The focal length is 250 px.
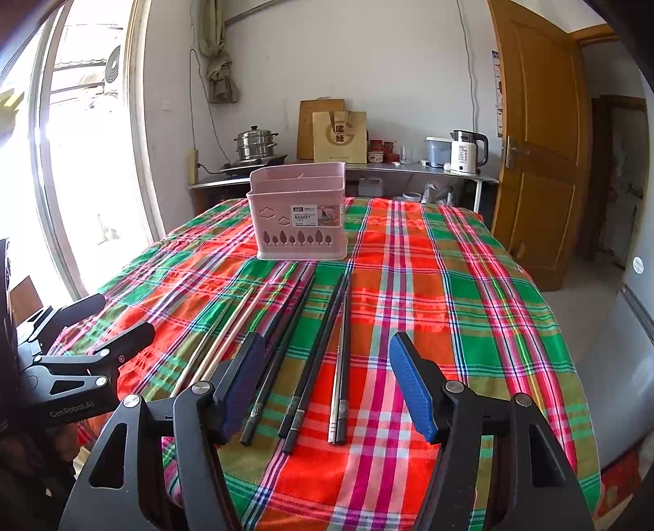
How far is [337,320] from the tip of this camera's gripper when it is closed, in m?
0.145

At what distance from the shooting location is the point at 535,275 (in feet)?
4.213

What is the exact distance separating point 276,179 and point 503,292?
0.406 m

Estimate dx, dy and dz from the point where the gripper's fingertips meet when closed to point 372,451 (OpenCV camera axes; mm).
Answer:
(33, 91, 15)

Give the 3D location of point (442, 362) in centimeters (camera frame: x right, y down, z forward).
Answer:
(11.1, 8.4, 20.9)

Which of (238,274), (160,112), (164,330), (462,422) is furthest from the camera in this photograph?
(160,112)

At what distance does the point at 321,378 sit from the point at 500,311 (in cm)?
23.0

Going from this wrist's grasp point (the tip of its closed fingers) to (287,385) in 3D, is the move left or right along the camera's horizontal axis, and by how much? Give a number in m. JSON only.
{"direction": "left", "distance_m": 0.034}

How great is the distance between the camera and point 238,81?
140.9 cm

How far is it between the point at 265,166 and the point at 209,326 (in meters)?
1.237

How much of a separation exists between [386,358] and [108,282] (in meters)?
0.508

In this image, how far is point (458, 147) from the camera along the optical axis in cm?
102.8

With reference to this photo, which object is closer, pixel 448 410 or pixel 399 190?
pixel 448 410

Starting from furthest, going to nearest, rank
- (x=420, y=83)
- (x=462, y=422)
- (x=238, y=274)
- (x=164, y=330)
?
(x=420, y=83)
(x=238, y=274)
(x=164, y=330)
(x=462, y=422)

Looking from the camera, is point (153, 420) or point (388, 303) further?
point (388, 303)

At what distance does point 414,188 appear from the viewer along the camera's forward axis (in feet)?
5.107

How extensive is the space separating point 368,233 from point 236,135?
171.8cm

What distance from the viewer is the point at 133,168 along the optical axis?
105.3 centimetres

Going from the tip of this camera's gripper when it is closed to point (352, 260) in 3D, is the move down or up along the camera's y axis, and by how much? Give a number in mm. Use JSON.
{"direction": "up", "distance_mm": 57}

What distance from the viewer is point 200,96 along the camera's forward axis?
1.253 m

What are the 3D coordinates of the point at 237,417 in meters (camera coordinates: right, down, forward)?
(-0.030, 0.049, 0.072)

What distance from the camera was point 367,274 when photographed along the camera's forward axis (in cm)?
34.5

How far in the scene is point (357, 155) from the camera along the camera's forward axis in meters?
1.343

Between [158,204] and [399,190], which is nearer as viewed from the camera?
[158,204]

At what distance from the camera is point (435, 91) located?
3.975 ft

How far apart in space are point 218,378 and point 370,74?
183.6cm

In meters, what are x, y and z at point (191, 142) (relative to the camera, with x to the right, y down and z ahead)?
(-0.882, -0.874, 1.331)
